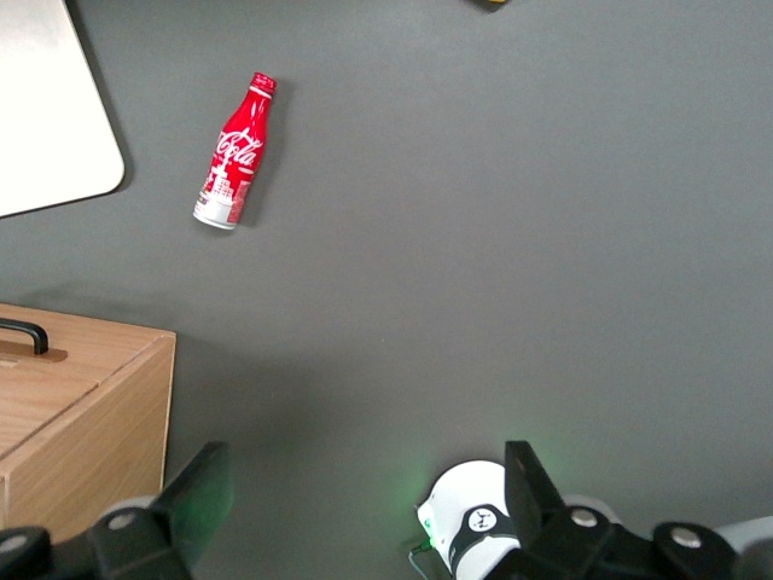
**Estimate the coke bottle at [237, 156]'s real width, not how big it looks in the image.
[A] 1.2 centimetres
[B] 5.1 centimetres
[C] 2.4 centimetres**
[B]

**what length is the coke bottle at [237, 156]
[A] 18.8 centimetres
[B] 10.1 centimetres
[C] 2.9 centimetres
[D] 5.4 centimetres**
[A]

**Estimate the camera's range to the coke bottle at [237, 156].
[A] 186.0 centimetres
[B] 100.8 centimetres
[C] 54.7 centimetres**
[C]

